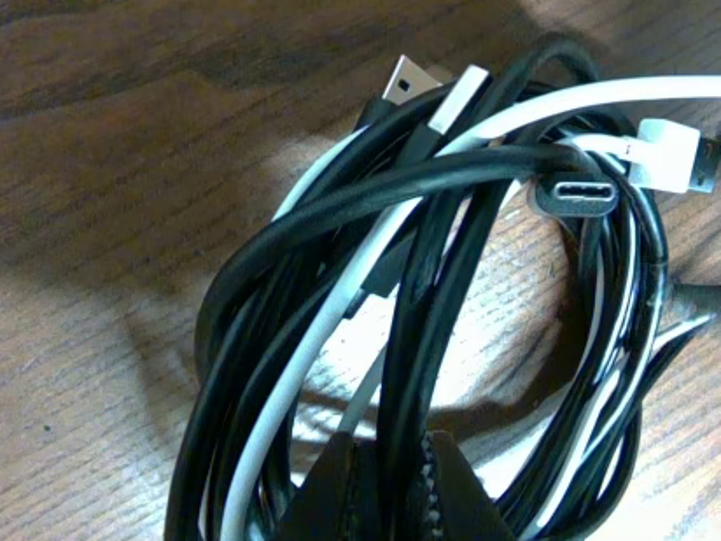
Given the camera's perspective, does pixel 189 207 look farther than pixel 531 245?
No

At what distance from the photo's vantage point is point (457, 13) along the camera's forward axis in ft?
0.410

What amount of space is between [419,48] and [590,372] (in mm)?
90

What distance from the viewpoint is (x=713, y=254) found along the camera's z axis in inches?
6.58

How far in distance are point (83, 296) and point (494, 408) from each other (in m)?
0.109

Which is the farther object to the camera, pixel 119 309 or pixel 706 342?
pixel 706 342

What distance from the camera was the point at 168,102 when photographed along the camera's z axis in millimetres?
115

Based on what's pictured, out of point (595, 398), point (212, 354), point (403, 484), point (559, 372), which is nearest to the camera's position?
point (403, 484)

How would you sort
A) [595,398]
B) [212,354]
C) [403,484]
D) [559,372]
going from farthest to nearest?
1. [559,372]
2. [595,398]
3. [212,354]
4. [403,484]

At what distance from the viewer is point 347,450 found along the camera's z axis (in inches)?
3.30

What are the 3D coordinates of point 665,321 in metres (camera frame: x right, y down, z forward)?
(0.090, 0.015, 0.161)

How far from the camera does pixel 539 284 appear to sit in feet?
0.501

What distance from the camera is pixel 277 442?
109 mm

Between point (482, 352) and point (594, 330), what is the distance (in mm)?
30

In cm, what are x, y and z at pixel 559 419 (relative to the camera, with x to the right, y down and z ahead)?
(5.2, 3.9, 14.8)

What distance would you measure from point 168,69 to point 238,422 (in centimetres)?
7.0

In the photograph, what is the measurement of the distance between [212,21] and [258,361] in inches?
2.63

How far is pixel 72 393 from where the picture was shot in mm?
127

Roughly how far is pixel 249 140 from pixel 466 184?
53 mm

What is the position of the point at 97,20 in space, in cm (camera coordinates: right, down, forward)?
(-4.9, -4.7, 10.8)

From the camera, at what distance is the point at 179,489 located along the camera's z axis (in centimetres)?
11.3

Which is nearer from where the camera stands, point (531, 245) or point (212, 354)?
point (212, 354)

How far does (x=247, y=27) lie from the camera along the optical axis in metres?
0.115
